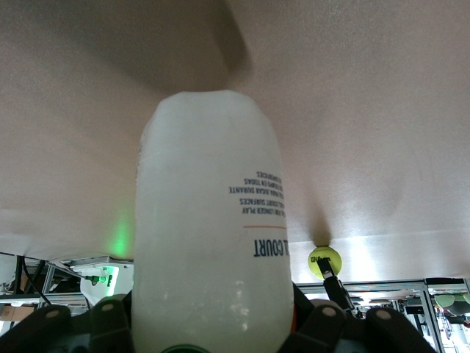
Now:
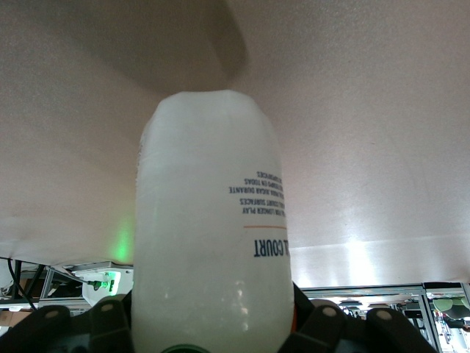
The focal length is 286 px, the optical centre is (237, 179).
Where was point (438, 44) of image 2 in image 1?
[453, 12]
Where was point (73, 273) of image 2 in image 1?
[71, 268]
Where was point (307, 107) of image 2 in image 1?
[307, 88]
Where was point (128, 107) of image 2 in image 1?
[115, 88]
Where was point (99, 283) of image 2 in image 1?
[97, 278]
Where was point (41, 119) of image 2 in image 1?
[23, 102]
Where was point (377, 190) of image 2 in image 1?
[380, 180]
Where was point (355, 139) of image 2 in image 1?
[358, 124]
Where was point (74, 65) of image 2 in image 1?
[53, 40]
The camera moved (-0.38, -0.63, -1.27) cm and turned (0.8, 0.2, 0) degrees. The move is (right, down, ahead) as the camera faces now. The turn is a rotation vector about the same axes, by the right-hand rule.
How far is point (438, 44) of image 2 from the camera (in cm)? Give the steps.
Match in image 1: (453, 12)
Lens distortion: small
With the camera's turn undone = (453, 12) rotated by (-0.8, -0.2, 0) degrees = (450, 18)
Parallax in y = 18 - 44 = -26 px
Pixels from centre = 18 - 179 = -161 px
Depth = (focal length · move down - pixels from centre · move ahead) / parallax = (286 · (-0.63) - (-161) · (-1.27)) / (-26) = (-180.18 - 204.47) / (-26) = -384.65 / (-26) = 14.8 cm
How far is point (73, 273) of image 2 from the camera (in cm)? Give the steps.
Match in image 1: (71, 268)
Lens distortion: small
With the camera's turn undone = (71, 268) rotated by (-0.8, -0.2, 0) degrees = (69, 273)
Parallax in x = 69 - 73 = -4 px, too small to triangulate
Depth ≈ 76.9 cm
